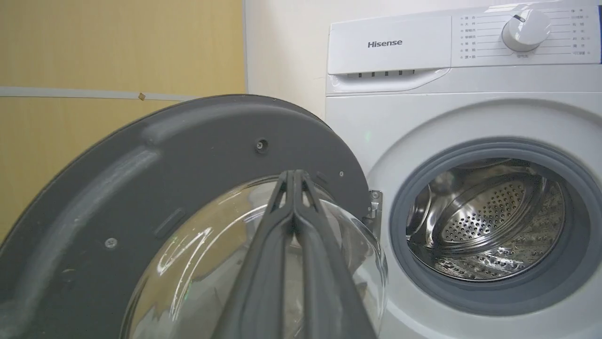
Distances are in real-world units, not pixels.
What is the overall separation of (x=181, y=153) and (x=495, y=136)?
0.45 metres

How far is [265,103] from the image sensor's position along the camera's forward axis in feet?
0.78

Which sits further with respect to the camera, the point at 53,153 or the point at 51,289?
the point at 53,153

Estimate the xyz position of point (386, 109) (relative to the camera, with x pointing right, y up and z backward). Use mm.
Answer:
(155, 94, -400)

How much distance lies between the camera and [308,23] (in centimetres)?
90.4

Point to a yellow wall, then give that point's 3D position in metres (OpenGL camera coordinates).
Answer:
(118, 46), at (-0.477, 0.309, -0.586)

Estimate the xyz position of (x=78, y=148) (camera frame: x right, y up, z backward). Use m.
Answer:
(-0.534, 0.038, -0.536)

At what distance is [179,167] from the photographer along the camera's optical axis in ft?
0.63

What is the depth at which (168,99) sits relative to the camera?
728 millimetres

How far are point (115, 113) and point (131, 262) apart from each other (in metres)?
0.59

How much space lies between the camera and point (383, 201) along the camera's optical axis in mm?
448

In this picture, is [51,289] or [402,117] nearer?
[51,289]

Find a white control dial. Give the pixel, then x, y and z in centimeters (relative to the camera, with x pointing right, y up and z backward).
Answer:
[526, 29], at (31.7, 18.7, -29.7)

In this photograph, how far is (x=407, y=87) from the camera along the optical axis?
385 millimetres

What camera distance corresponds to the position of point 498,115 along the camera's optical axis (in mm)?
349

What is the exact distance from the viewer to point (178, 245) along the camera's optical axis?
0.19m

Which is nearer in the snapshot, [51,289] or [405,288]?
[51,289]

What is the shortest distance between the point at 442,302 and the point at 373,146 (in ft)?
1.14

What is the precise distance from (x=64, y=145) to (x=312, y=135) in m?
0.61
